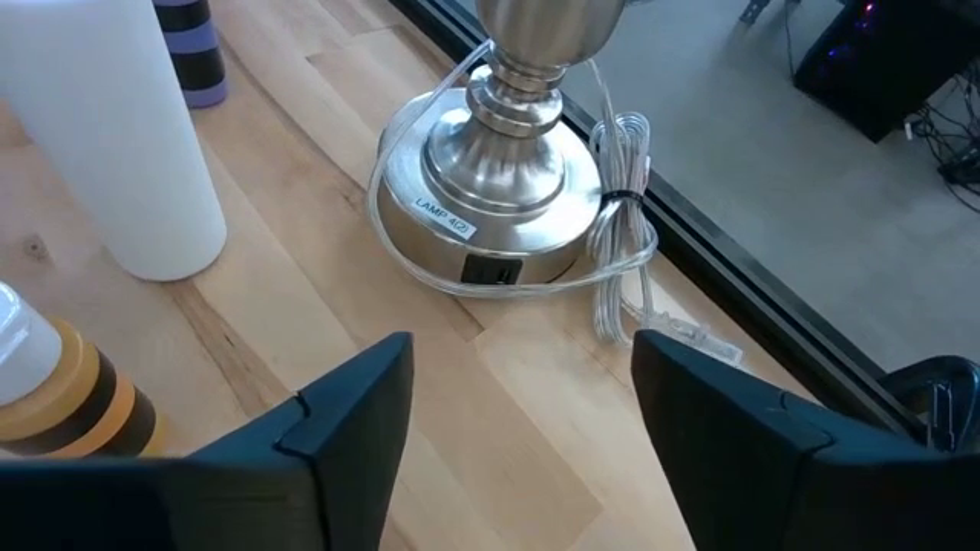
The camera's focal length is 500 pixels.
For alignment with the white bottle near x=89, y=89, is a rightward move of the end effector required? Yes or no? No.
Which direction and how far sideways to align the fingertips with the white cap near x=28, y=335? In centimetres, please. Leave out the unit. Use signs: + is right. -12.1
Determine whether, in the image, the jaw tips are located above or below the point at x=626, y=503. Above.
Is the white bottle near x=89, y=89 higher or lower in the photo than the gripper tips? Higher.
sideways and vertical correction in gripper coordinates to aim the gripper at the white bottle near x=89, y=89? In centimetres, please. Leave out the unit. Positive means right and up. [-13.0, 5.5]
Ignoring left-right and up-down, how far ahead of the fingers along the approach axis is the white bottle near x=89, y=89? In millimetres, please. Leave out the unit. 62
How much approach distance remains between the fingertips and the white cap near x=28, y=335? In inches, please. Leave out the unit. 0.4
